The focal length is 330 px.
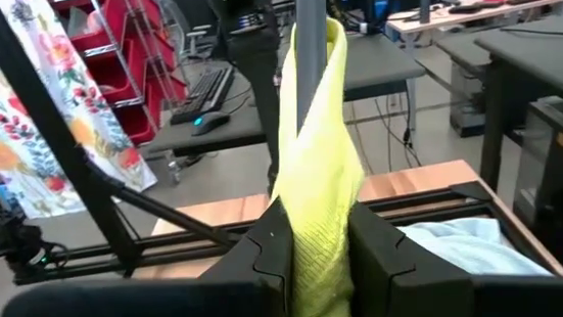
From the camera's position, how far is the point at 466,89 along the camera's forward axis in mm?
2285

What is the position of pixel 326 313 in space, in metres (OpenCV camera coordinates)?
(0.011, 0.038, 0.083)

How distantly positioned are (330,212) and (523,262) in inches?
22.17

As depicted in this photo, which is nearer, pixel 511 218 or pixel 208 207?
pixel 511 218

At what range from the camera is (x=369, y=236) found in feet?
0.24

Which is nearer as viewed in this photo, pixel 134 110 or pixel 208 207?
pixel 208 207

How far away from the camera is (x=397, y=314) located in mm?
59

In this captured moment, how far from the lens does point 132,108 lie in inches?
91.78

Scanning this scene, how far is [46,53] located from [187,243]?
1.89 meters

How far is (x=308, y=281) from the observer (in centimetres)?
8.1

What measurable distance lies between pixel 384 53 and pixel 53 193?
241.8 cm

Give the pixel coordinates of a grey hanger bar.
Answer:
[311, 30]

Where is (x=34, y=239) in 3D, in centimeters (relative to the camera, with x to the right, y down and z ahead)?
(-54.5, 17.9, 72.8)

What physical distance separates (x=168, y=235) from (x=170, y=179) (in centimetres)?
194.3

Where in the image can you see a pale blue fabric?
[461, 244]

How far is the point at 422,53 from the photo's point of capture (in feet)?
11.73

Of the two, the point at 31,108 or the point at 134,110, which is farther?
the point at 134,110

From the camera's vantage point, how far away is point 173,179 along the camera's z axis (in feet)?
8.29

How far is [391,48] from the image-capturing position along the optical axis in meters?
1.02
